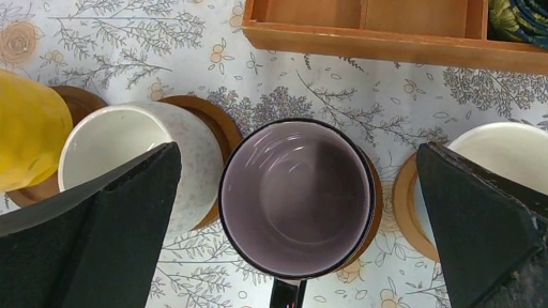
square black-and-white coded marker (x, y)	no square black-and-white coded marker visible
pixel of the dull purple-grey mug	(294, 214)
